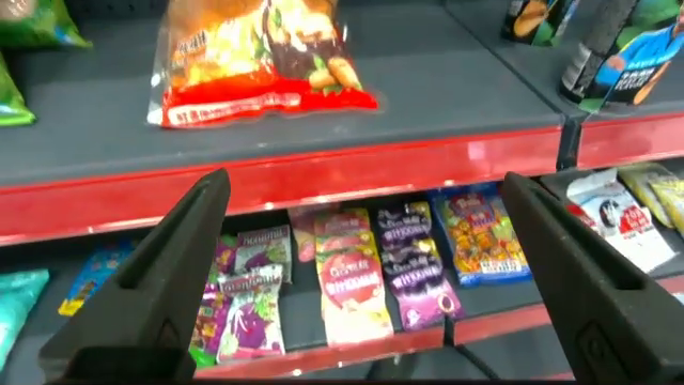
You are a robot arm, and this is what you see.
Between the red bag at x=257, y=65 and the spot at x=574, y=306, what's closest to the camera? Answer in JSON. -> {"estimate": "spot at x=574, y=306"}
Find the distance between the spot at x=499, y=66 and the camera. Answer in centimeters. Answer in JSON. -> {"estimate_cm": 36.1}
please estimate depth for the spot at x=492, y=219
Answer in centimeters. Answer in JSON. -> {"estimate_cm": 71.2}
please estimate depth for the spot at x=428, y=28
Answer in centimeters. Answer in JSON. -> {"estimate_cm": 42.8}
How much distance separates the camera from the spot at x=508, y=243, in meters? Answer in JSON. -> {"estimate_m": 0.677}
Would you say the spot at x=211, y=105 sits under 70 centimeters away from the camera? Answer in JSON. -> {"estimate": true}
